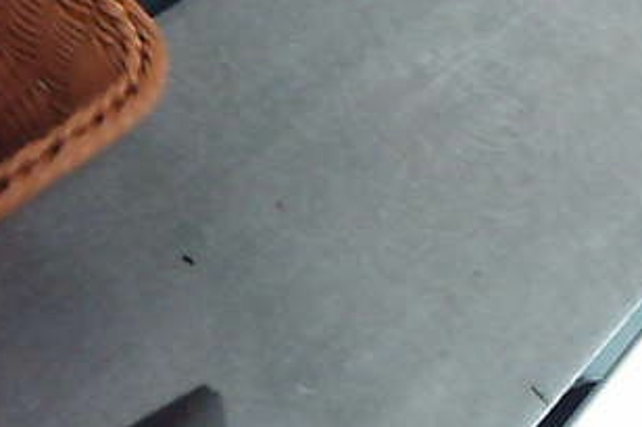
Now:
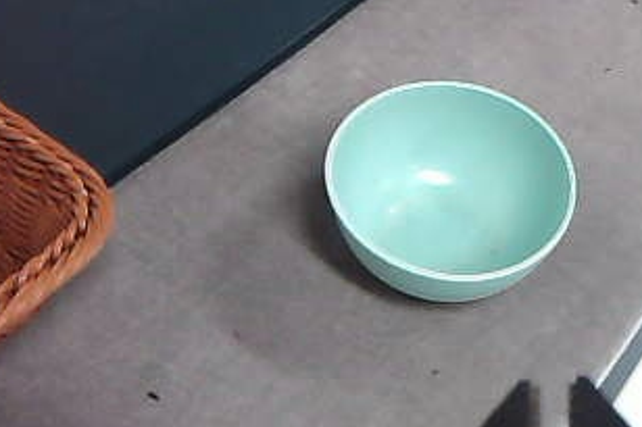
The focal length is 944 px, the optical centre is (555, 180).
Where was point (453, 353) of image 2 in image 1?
[497, 256]
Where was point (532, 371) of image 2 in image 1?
[574, 287]
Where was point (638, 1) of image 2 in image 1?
out of view
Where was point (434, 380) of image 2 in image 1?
[475, 282]
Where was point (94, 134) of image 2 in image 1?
out of view
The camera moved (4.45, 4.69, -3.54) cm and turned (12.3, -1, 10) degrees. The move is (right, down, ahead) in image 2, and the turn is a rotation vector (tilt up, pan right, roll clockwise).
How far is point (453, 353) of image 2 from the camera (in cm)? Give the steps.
Same point in image 1: (497, 256)
Lens distortion: small
Corrected for the turn = (497, 256) rotated by (-12.3, 1, -10) degrees = (544, 474)
Disparity in y = 474 − 353 = 121 px
Pixels from centre = 474 − 180 = 294 px
Depth = (focal length × move down − pixels from centre × move ahead) / disparity = (944 × 4.69 − 294 × (-3.54)) / 121 = (4427.36 − (-1040.76)) / 121 = 5468.12 / 121 = 45.2 cm
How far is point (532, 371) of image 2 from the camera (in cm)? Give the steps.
Same point in image 1: (574, 287)
Lens distortion: small
Corrected for the turn = (574, 287) rotated by (-12.3, 1, -10) degrees = (629, 493)
Disparity in y = 493 − 371 = 122 px
Pixels from centre = 493 − 180 = 313 px
Depth = (focal length × move down − pixels from centre × move ahead) / disparity = (944 × 4.69 − 313 × (-3.54)) / 122 = (4427.36 − (-1108.02)) / 122 = 5535.38 / 122 = 45.4 cm
